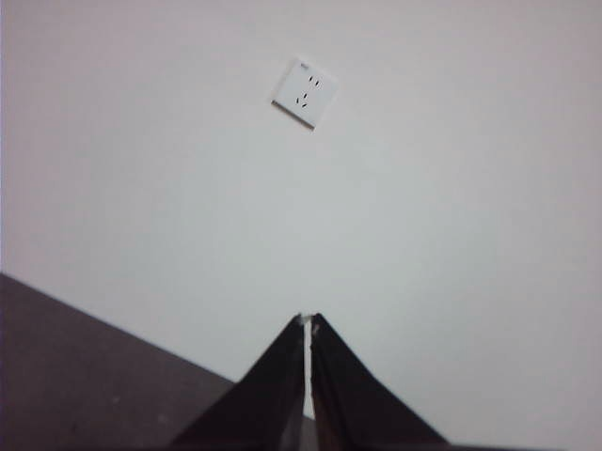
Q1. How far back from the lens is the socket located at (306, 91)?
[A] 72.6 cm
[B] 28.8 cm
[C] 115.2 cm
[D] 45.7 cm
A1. [A]

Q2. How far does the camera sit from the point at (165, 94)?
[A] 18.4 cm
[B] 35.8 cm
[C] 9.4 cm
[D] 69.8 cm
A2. [D]

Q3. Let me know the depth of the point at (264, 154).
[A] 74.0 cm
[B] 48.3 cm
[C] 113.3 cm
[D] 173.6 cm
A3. [A]

